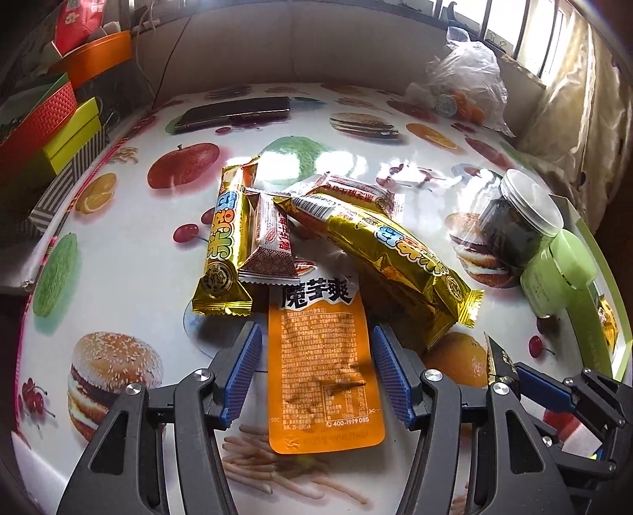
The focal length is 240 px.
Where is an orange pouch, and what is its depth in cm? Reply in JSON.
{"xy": [324, 399], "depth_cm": 10.2}
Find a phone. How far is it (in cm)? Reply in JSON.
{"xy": [232, 111], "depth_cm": 26.9}
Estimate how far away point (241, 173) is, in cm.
16.6
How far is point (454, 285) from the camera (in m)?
0.101
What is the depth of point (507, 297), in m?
0.147
